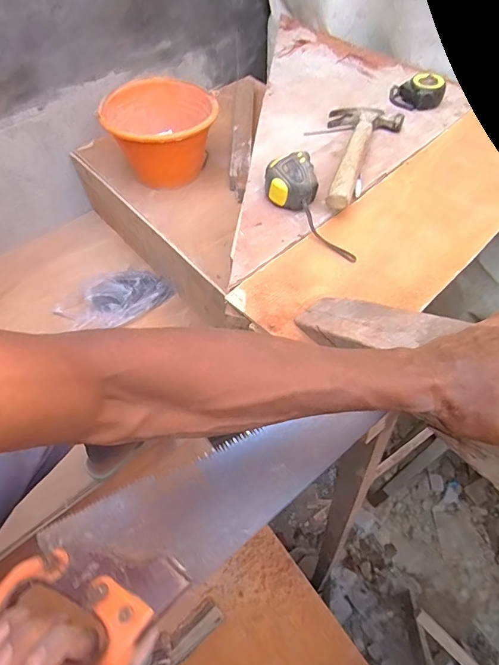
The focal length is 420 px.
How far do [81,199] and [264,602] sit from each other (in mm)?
1209

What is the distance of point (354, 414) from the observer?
43.1 centimetres

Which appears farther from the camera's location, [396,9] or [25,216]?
[25,216]

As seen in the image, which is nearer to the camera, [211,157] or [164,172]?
[164,172]

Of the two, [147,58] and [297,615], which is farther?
[297,615]

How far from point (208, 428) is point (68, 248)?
3.257ft

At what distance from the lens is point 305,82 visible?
2.795ft

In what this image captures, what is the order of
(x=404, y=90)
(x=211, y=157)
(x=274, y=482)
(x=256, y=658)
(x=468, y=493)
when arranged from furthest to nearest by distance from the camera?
(x=468, y=493) > (x=256, y=658) > (x=211, y=157) > (x=404, y=90) > (x=274, y=482)

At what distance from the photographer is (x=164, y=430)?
27.3 centimetres

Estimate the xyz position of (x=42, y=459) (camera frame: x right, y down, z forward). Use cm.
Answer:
(-25.3, 15.6, 51.1)

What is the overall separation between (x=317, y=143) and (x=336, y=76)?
245 millimetres

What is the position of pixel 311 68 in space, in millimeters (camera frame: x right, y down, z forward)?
(131, -563, 888)

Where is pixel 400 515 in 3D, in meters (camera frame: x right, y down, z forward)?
(0.818, 0.992, 2.260)

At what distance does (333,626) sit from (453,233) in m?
1.135

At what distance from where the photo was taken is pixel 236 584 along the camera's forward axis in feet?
3.712

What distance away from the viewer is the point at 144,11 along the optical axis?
3.120 feet

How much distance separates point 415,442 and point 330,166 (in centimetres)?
72.5

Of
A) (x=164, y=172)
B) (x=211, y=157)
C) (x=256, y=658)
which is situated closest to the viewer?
(x=164, y=172)

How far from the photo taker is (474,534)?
2162 millimetres

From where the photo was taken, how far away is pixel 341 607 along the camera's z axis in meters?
2.033

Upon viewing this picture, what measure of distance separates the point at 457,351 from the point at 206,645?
1142mm

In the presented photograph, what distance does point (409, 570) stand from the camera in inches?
81.48

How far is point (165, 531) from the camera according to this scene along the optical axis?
38.6 cm
